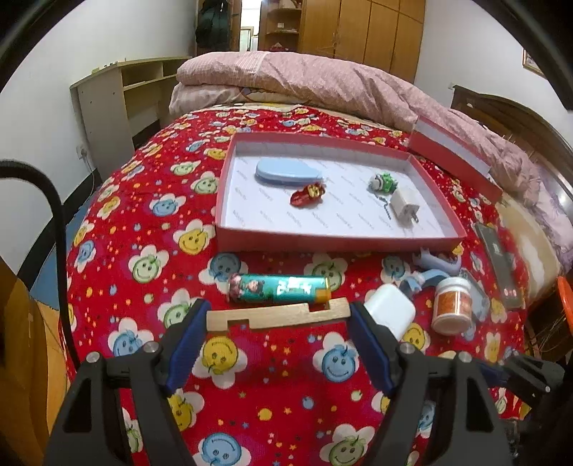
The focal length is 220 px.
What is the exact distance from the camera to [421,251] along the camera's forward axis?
18.8 centimetres

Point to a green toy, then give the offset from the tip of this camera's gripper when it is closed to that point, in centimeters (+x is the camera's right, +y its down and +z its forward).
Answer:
(384,182), offset (13.7, -11.4, 11.9)

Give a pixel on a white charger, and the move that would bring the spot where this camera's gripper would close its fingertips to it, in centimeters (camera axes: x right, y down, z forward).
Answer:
(403,208), offset (14.4, -7.7, 8.8)

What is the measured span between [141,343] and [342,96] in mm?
818

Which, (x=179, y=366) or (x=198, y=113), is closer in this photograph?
(x=179, y=366)

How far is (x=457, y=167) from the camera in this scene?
1.151 ft

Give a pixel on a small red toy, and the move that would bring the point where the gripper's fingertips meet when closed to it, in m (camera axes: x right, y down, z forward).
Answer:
[307,194], offset (0.032, -0.088, 0.096)

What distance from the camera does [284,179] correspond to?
0.24 m

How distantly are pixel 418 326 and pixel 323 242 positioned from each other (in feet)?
0.39

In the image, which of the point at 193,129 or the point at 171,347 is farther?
the point at 193,129

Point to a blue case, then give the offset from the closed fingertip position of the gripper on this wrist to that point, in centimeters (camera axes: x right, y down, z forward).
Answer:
[286, 173], offset (1.1, -11.6, 10.8)

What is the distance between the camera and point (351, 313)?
0.10 m

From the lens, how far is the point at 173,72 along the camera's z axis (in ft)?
4.13

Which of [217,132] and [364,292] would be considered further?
[217,132]

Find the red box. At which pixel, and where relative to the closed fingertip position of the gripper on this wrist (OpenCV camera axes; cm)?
(336, 236), offset (4.7, -4.2, 3.8)

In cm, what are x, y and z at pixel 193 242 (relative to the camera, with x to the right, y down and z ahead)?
(-7.6, -0.2, 19.1)

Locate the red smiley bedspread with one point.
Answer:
(271,394)

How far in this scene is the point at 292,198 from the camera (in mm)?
227

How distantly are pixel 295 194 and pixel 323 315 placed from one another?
0.495ft

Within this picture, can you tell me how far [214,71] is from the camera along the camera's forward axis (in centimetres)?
55.6

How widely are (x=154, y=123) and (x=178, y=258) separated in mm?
2189

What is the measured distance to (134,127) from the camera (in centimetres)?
133.4

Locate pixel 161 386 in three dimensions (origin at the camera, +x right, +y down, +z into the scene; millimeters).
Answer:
(-40, 48, 56)
